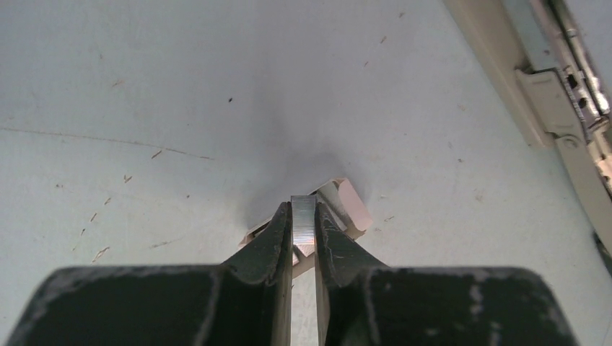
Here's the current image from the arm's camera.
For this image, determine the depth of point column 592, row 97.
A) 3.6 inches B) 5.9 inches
B) 5.9 inches
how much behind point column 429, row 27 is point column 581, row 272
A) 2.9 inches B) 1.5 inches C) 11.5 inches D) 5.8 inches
B) 1.5 inches
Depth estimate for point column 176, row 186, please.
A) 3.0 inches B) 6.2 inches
B) 6.2 inches
